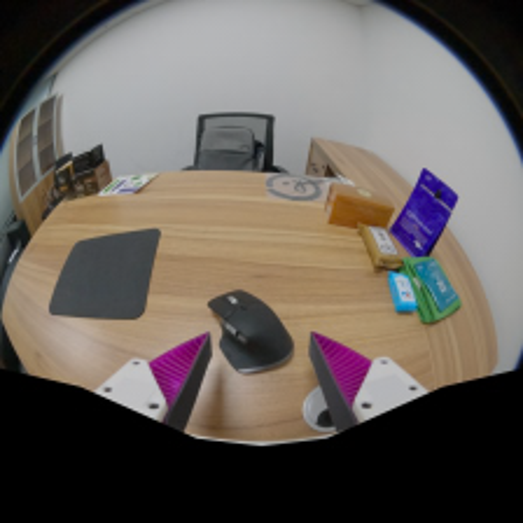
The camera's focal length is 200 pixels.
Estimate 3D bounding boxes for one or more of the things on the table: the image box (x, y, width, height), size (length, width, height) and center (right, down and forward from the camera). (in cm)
- black computer mouse: [208, 290, 86, 84]; [11.0, 7.0, 4.7]; [-1.8, 8.3, 23.4] cm

